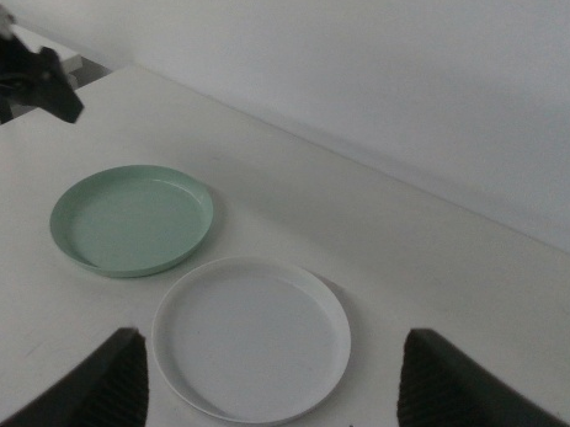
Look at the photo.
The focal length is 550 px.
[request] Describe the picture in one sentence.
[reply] A pale green round plate and a white round plate sit next to each other on a white table by a plain wall, with two dark gripper fingers at the bottom and a blurry dark object at the upper left.
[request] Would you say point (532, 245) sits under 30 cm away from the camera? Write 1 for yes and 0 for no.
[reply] 0
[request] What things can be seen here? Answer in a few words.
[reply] Green plate, white plate, table, gripper fingers, blurry dark object
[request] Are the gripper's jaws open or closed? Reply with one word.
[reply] Open
